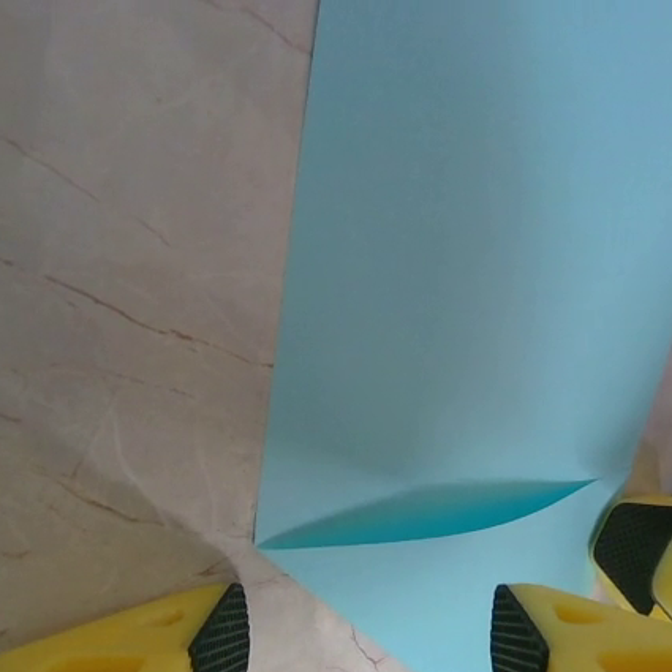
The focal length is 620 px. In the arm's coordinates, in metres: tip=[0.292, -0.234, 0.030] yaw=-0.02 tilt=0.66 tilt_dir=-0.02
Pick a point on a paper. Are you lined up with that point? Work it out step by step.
Paper: pixel (517, 158)
Where the gripper would land if it went straight down: (322, 571)
Error right in the image ~ 0.036 m
Error up in the image ~ 0.062 m
Image right, in the arm's axes = (cos(yaw), sin(yaw)) = (cos(-0.02), sin(-0.02)) = (1.000, -0.020)
Image up, in the arm's axes = (-sin(yaw), cos(yaw)) = (0.020, 1.000)
Move = error right * image right + error up * image up = 0.036 * (1.000, -0.020) + 0.062 * (0.020, 1.000) = (0.037, 0.061) m
Target = tip + move = (0.292, -0.234) + (0.037, 0.061) = (0.329, -0.173) m
Distance to move = sqrt(0.037**2 + 0.061**2) = 0.071 m
Lined up (within 0.02 m)? 0.071 >= 0.02, so no
